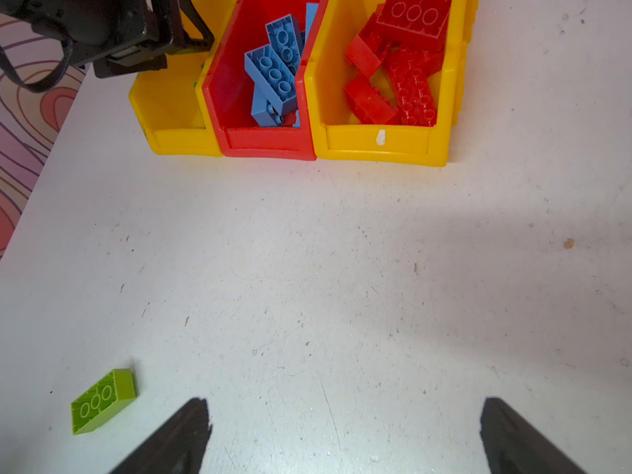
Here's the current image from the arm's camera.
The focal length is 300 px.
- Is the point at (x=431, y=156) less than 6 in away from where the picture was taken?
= No.
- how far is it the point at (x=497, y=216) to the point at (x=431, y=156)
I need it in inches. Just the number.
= 2.7
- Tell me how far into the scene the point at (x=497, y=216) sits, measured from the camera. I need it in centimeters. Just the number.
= 22.7
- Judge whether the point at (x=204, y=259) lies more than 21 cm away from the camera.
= Yes.
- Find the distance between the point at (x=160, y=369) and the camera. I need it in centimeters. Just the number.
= 32.6
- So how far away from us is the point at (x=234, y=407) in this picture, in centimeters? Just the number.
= 27.5
